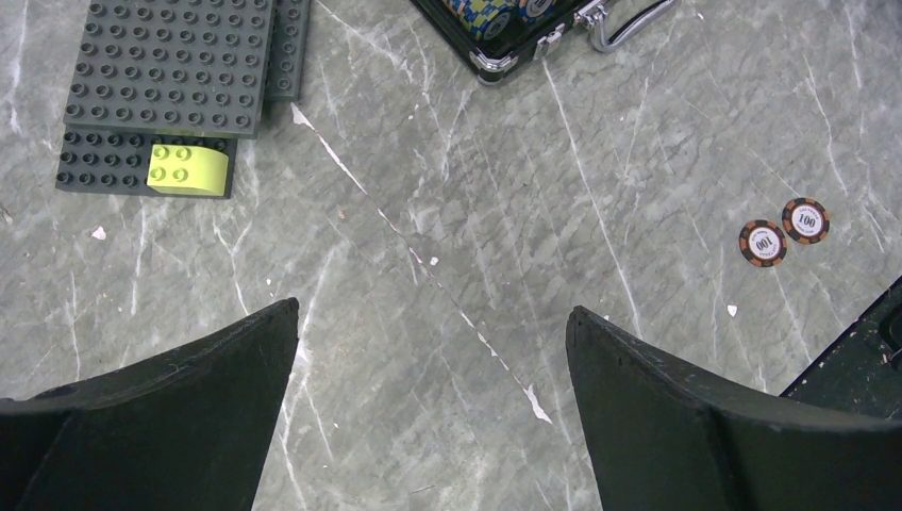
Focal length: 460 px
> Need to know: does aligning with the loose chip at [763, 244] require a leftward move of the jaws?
no
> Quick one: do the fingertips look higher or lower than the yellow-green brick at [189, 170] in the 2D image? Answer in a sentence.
In the 2D image, the fingertips appear lower than the yellow-green brick at [189, 170].
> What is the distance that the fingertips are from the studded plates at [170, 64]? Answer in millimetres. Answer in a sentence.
The distance from the fingertips to the studded plates at [170, 64] is 304mm.
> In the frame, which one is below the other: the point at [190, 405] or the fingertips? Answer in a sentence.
The point at [190, 405] appears below the fingertips in the frame.
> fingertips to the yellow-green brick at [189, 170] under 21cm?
no
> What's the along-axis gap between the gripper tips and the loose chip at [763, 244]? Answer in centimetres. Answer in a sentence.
In the pointing direction, the distance still to close between the jaws and the loose chip at [763, 244] is 16.9cm.
